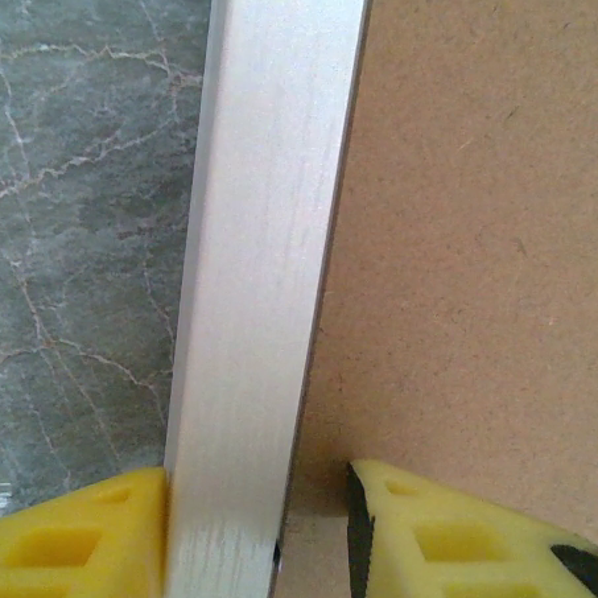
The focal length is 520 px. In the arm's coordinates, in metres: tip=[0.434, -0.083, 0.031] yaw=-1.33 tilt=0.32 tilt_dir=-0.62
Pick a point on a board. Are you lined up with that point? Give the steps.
Board: pixel (515, 243)
Where the gripper would land: (264, 489)
Offset right in the picture ~ 0.052 m
Offset up in the picture ~ 0.041 m
Picture right, in the arm's axes = (cos(yaw), sin(yaw)) = (cos(-1.33), sin(-1.33)) = (0.238, -0.971)
Picture up, in the arm's axes = (-sin(yaw), cos(yaw)) = (0.971, 0.238)
Move = offset right * picture right + offset up * picture up = 0.052 * (0.238, -0.971) + 0.041 * (0.971, 0.238) = (0.052, -0.041) m
Target = tip + move = (0.434, -0.083) + (0.052, -0.041) = (0.486, -0.124) m
Distance to move = sqrt(0.052**2 + (-0.041)**2) = 0.066 m
Lined up (within 0.02 m)? 0.066 >= 0.02, so no
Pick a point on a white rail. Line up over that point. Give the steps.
White rail: pixel (264, 243)
Where the gripper would land: (264, 489)
Offset right in the picture ~ -0.001 m
Offset up in the picture ~ 0.046 m
Picture right, in the arm's axes = (cos(yaw), sin(yaw)) = (cos(-1.33), sin(-1.33)) = (0.238, -0.971)
Picture up, in the arm's axes = (-sin(yaw), cos(yaw)) = (0.971, 0.238)
Move = offset right * picture right + offset up * picture up = -0.001 * (0.238, -0.971) + 0.046 * (0.971, 0.238) = (0.044, 0.012) m
Target = tip + move = (0.434, -0.083) + (0.044, 0.012) = (0.478, -0.071) m
Distance to move = sqrt(0.044**2 + 0.012**2) = 0.046 m
Lined up before moving (within 0.02 m)? 0.046 >= 0.02, so no
